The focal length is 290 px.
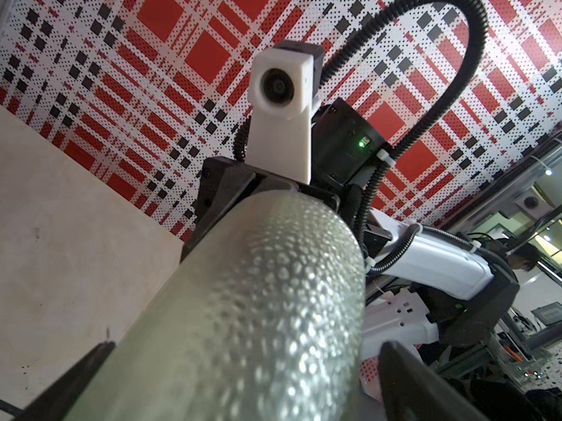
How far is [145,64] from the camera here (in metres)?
0.553

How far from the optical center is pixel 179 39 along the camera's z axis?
0.539 meters

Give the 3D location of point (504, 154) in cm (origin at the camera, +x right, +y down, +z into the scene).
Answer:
(48.1, -11.8, 68.8)

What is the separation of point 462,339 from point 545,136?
1.646 feet

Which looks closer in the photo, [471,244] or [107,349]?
[107,349]

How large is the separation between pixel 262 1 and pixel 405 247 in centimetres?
47.3

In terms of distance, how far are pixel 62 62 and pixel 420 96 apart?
29.33 inches

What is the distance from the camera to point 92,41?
1.733 ft

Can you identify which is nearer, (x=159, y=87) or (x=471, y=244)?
(x=471, y=244)

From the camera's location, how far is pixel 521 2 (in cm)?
55.7

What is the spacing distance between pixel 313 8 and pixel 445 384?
1.971ft

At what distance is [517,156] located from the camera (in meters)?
0.693

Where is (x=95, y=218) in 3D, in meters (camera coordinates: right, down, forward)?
(-0.357, 0.014, 0.519)

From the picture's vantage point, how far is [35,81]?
1.814ft

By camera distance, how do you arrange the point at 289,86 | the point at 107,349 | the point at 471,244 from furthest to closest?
the point at 471,244, the point at 289,86, the point at 107,349

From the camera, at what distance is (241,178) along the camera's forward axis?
0.178 m

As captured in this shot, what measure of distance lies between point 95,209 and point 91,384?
575 millimetres

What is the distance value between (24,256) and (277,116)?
437mm

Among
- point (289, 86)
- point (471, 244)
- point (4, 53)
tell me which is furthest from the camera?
point (4, 53)

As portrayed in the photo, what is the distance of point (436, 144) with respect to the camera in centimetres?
66.9

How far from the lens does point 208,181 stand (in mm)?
204

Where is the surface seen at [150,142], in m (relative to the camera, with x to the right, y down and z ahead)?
(-0.299, -0.146, 0.626)

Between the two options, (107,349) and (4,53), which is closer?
(107,349)
